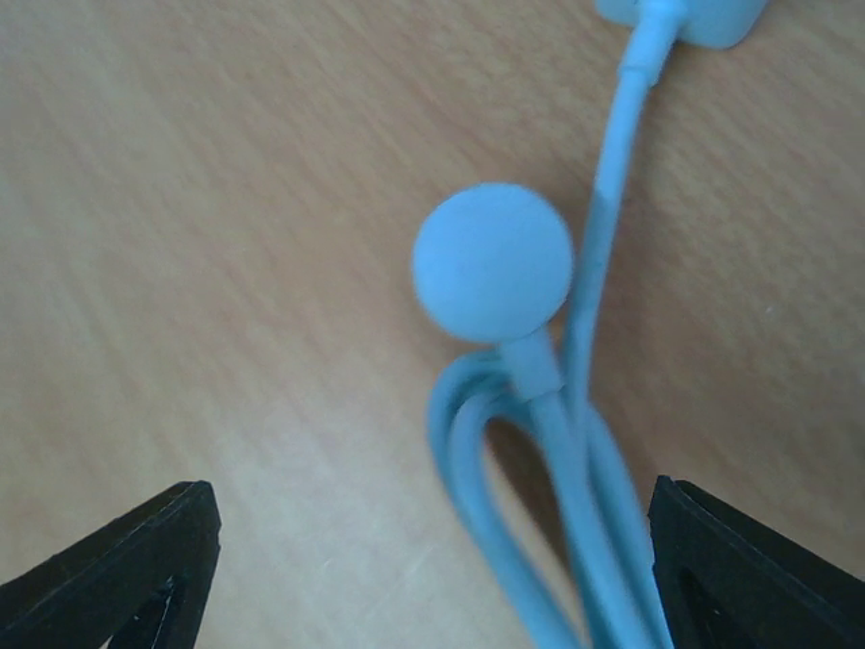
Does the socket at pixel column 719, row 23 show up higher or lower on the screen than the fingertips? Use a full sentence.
The socket at pixel column 719, row 23 is higher in the photo.
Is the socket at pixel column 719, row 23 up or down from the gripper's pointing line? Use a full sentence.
In the tool frame, the vertical direction toward the socket at pixel column 719, row 23 is up.
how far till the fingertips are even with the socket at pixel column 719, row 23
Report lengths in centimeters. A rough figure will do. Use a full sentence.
Counting only the direction the gripper points, the socket at pixel column 719, row 23 is ahead of the jaw tips by 8 cm.
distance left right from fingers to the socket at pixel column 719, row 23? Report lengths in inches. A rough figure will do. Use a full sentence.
Compared with the fingertips, the socket at pixel column 719, row 23 sits off to the side by 3 in to the right.
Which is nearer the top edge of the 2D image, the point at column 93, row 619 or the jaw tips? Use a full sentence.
The jaw tips are closer to the top edge than the point at column 93, row 619.
